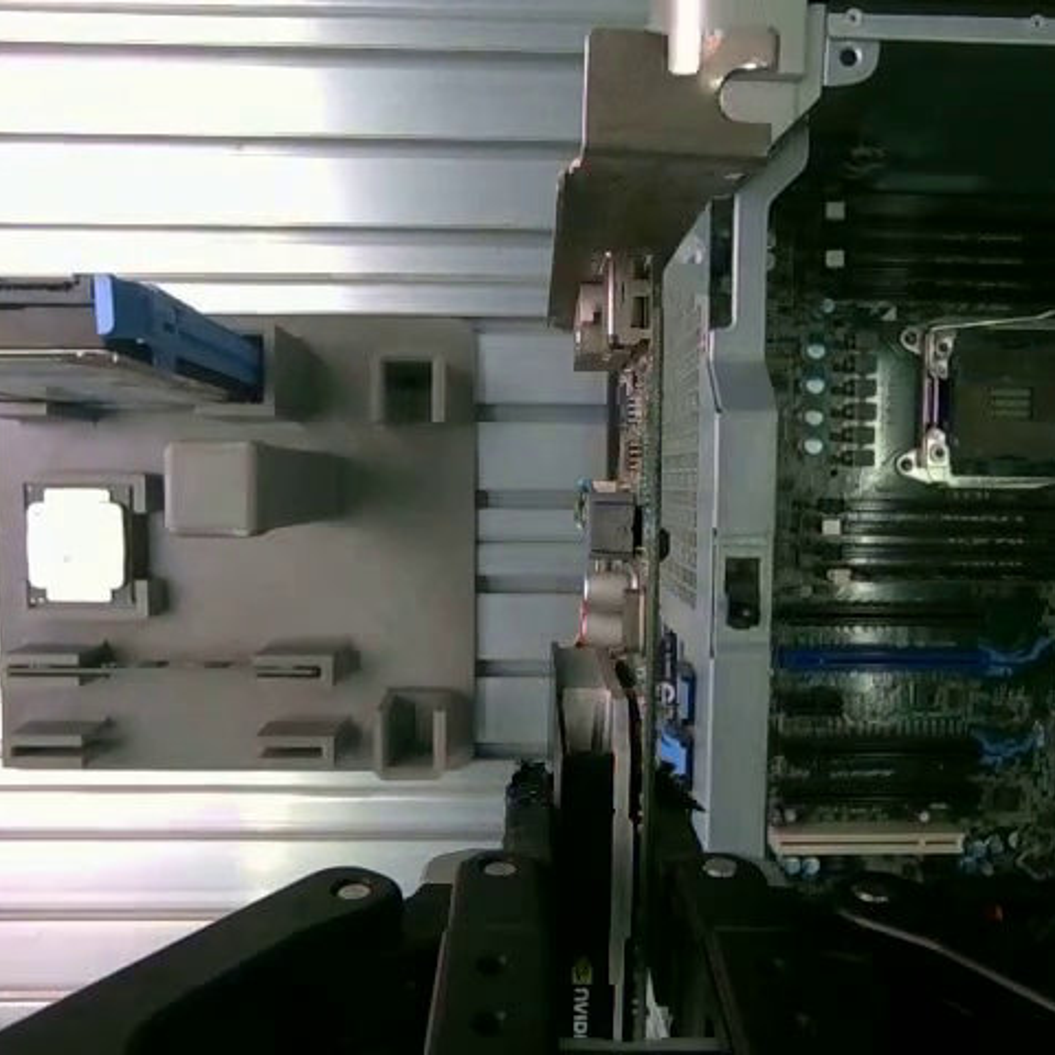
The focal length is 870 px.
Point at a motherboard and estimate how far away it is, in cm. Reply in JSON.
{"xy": [1018, 385], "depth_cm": 38.2}
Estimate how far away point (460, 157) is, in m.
0.392
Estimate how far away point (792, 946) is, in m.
0.087
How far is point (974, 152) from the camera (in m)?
0.332
